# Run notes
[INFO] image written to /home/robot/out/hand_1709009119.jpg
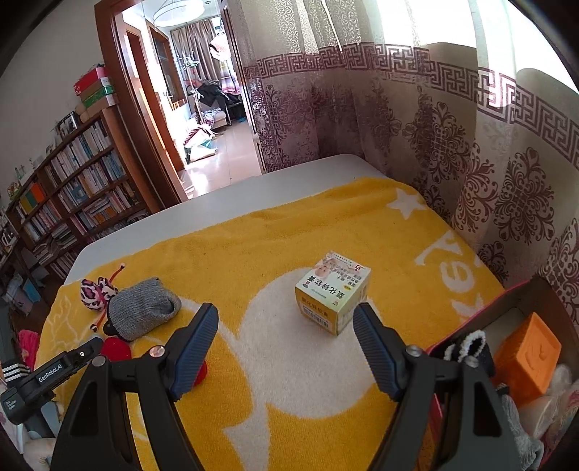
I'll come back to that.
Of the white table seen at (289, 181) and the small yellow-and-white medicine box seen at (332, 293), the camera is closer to the small yellow-and-white medicine box.
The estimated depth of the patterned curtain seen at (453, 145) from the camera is 25.0 centimeters.
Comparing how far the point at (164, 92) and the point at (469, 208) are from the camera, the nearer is the point at (469, 208).
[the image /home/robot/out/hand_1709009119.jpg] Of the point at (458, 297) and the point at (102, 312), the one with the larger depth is the point at (102, 312).
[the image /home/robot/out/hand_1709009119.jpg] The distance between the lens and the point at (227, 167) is 237.2 centimeters.
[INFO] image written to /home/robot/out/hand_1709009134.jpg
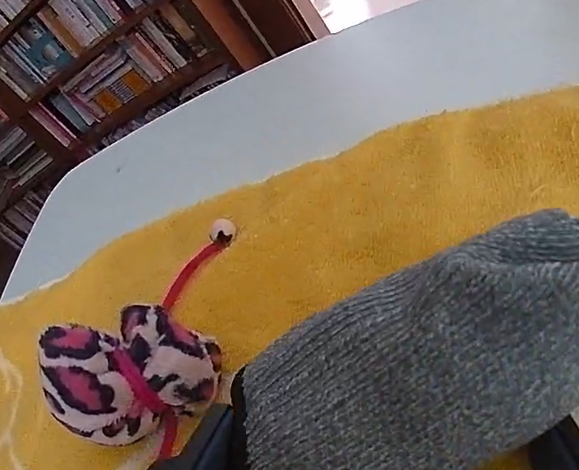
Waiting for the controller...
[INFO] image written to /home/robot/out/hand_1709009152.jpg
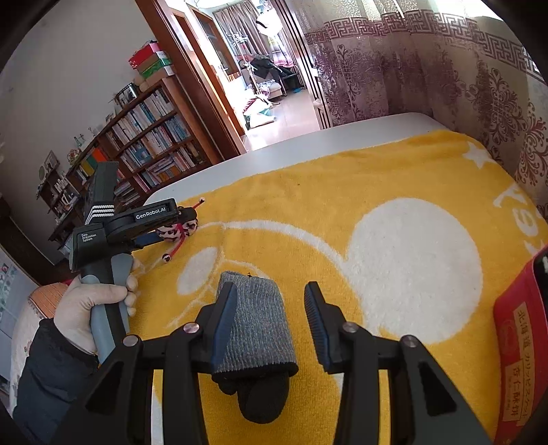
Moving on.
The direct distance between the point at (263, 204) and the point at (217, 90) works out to 258.2 centimeters.
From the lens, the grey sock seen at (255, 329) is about 12.5 centimeters away.
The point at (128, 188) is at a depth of 165.9 centimeters.
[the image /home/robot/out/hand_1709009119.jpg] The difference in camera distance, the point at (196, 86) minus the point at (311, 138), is 259.5 centimeters.
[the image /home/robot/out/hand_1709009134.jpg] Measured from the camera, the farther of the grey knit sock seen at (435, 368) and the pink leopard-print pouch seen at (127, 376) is the pink leopard-print pouch.
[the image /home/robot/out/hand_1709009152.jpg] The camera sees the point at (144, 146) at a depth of 140.2 centimeters.
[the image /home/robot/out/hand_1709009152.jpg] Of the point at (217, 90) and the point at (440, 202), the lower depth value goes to the point at (440, 202).
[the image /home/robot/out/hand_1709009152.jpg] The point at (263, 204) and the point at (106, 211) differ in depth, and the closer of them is the point at (106, 211).
